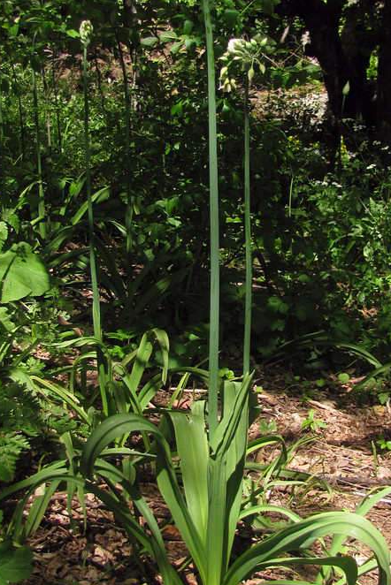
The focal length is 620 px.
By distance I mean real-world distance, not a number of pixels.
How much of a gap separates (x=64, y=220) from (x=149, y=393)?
1424mm

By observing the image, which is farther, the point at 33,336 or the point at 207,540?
the point at 33,336

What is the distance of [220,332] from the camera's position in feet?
10.00

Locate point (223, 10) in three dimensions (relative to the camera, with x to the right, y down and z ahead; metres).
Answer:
(0.11, -1.14, 2.44)

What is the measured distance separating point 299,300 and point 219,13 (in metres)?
1.36

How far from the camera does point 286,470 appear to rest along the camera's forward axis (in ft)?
7.09

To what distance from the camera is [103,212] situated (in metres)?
3.50

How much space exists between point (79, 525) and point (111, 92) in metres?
5.30

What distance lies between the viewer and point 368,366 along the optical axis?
307cm

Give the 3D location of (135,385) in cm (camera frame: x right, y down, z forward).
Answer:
(-22, 34, 226)

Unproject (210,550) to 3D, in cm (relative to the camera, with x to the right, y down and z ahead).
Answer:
(4, 63, 156)

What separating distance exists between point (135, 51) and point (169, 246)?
3.71ft

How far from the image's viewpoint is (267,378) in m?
2.96

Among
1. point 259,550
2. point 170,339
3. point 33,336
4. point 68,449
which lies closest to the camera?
point 259,550

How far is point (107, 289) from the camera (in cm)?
315

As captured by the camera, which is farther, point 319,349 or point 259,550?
point 319,349

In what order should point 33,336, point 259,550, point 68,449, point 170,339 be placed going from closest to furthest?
point 259,550, point 68,449, point 33,336, point 170,339

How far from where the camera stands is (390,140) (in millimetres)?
5437

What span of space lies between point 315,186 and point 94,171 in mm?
1436

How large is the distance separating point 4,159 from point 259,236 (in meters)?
1.86

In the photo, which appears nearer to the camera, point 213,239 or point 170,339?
point 213,239

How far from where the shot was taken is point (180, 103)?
2708 mm

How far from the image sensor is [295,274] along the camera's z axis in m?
3.16
